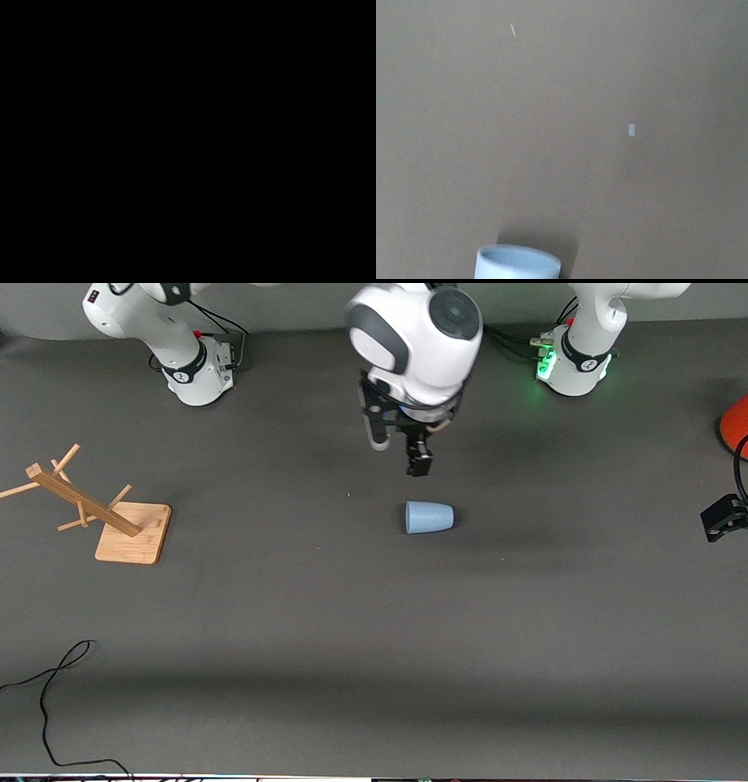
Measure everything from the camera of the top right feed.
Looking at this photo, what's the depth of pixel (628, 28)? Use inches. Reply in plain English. The range from the camera to pixel (628, 28) is 18.1 inches.
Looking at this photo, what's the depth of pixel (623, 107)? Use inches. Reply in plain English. The range from the camera to pixel (623, 107) is 17.7 inches.
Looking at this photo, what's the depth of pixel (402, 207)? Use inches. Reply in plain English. The range from the camera to pixel (402, 207) is 17.0 inches.
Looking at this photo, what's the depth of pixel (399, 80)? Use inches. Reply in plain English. The range from the camera to pixel (399, 80) is 17.6 inches.
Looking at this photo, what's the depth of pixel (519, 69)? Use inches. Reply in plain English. The range from the camera to pixel (519, 69) is 17.8 inches.
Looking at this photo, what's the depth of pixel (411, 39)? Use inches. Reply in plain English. The range from the camera to pixel (411, 39) is 17.8 inches.
